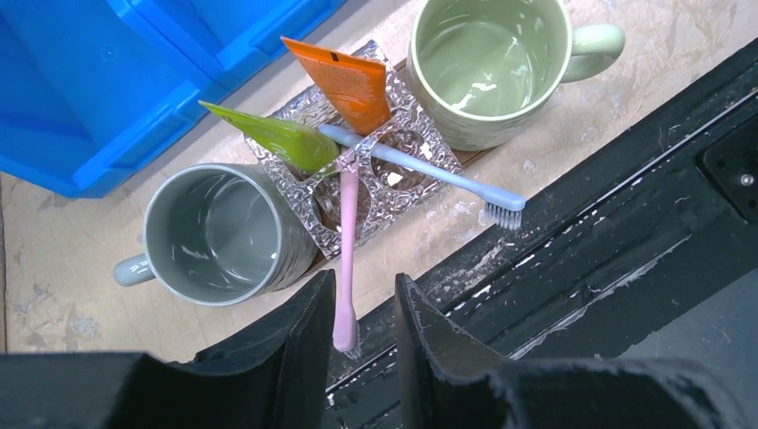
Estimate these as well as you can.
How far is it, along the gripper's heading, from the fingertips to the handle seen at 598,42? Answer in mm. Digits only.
144

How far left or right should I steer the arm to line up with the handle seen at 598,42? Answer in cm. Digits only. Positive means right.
+13.3

